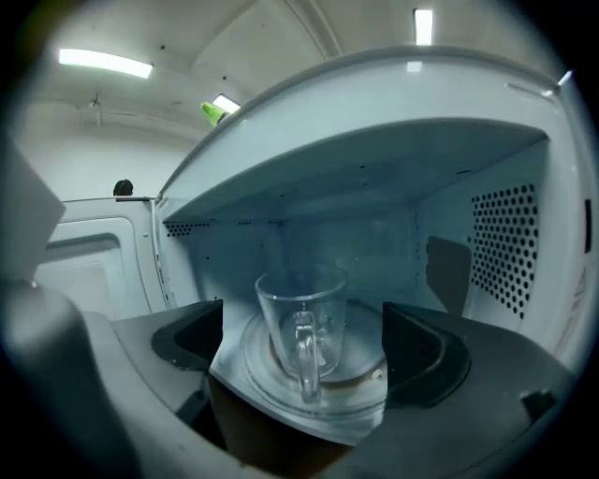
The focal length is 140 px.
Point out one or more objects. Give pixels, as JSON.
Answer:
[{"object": "glass turntable", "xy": [360, 398]}, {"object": "glass cup", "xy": [304, 310]}]

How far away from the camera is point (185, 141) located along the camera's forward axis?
7.089ft
